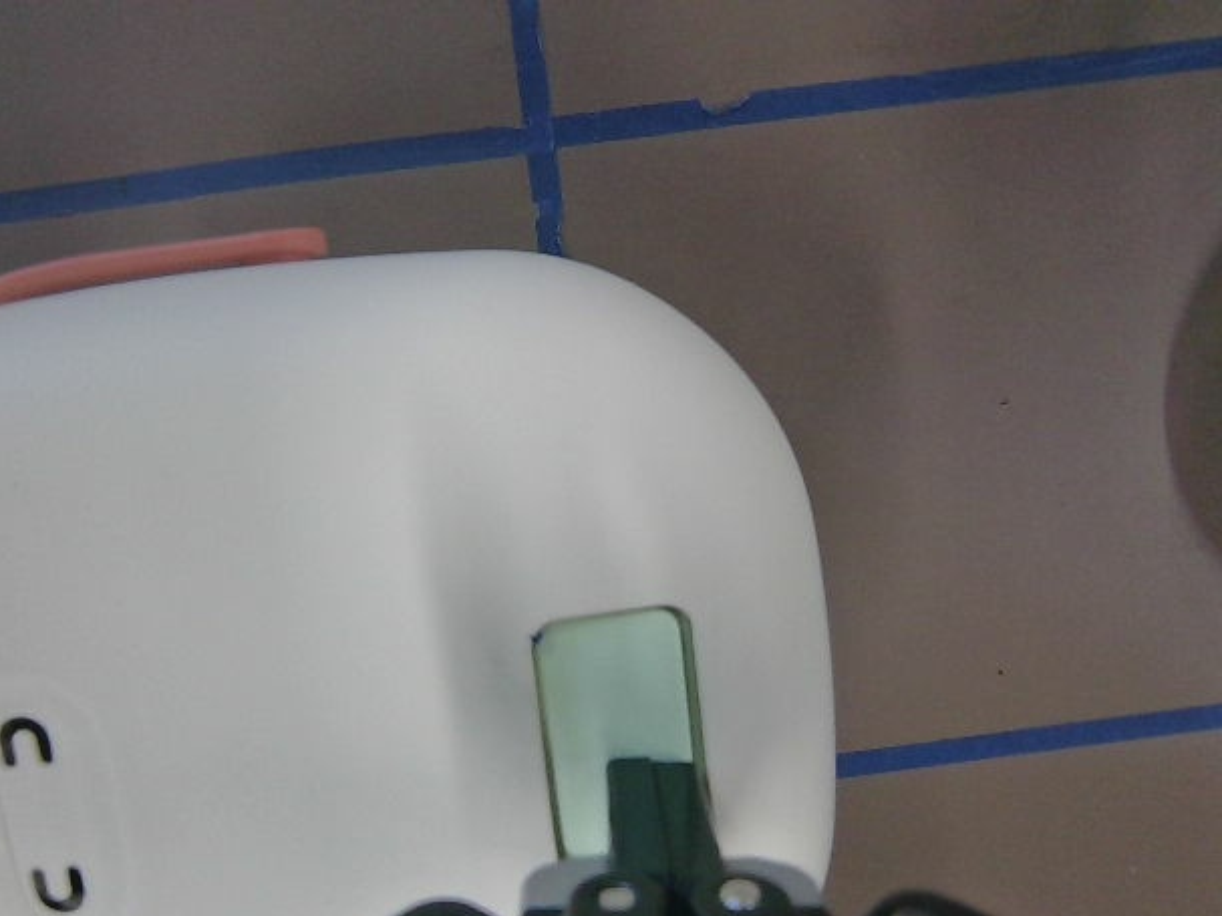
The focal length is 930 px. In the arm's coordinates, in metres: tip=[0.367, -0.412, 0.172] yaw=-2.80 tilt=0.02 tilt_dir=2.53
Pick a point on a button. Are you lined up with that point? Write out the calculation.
Button: pixel (615, 693)
Spot straight below the gripper: (610, 589)
Offset right in the image ≈ -0.006 m
Offset up in the image ≈ 0.027 m, ignoring height (the point only appears below the landing spot because of the viewpoint)
Image right, in the arm's axes = (cos(yaw), sin(yaw)) = (cos(-2.80), sin(-2.80)) = (-0.942, -0.335)
Image up, in the arm's axes = (-sin(yaw), cos(yaw)) = (0.335, -0.942)
Move = offset right × image right + offset up × image up = -0.006 × (-0.942, -0.335) + 0.027 × (0.335, -0.942) = (0.015, -0.023) m
Goal = tip + move = (0.367, -0.412) + (0.015, -0.023) = (0.382, -0.435) m
Length of the move = √(0.015² + (-0.023)²) = 0.027 m
Lined up (within 0.02 m)? 0.027 ≥ 0.02, so no
